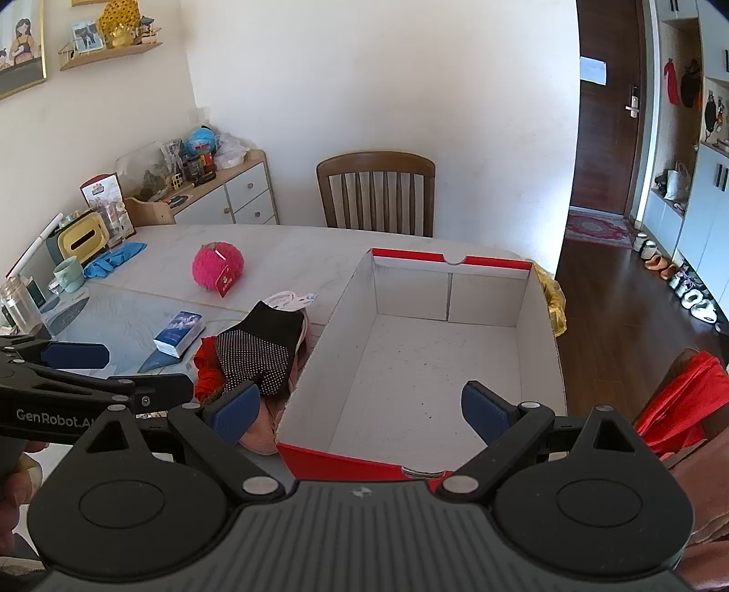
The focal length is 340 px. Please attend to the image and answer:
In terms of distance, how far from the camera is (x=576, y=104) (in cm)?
85.5

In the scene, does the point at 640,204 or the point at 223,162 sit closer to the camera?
the point at 223,162

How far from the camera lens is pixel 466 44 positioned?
0.864m

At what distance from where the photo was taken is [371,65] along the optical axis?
3.315 ft

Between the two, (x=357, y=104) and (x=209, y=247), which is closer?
(x=209, y=247)

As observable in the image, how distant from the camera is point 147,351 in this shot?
1.539ft

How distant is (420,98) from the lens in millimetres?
1043

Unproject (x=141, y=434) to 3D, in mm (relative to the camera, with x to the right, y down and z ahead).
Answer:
(-53, 32, 66)

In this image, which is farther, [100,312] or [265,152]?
[265,152]

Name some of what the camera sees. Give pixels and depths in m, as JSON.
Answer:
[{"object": "white marble-look table", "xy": [296, 246], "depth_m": 0.683}]

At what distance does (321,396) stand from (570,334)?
4.842 ft

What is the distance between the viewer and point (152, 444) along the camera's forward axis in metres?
0.073

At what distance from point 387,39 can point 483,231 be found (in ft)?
2.723

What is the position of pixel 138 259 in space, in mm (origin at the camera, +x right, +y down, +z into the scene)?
(-584, -117, 755)

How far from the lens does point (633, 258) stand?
1.823 m

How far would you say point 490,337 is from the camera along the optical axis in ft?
1.371

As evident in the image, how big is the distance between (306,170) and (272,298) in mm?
1046

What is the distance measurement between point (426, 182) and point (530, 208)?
0.430 m
